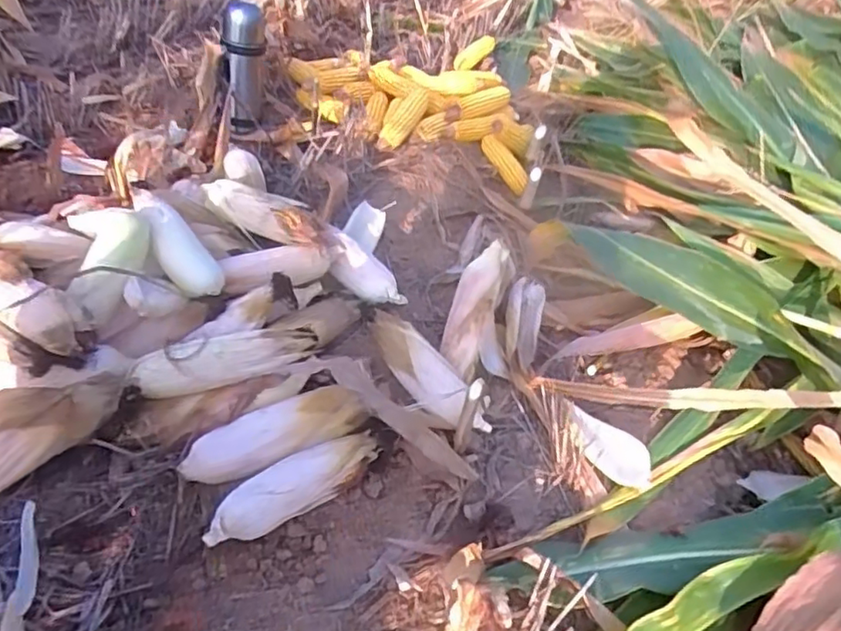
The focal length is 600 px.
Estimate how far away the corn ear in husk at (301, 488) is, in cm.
75.2
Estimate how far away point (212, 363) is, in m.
0.783
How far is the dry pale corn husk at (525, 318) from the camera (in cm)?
103.6
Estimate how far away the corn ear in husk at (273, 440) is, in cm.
79.3
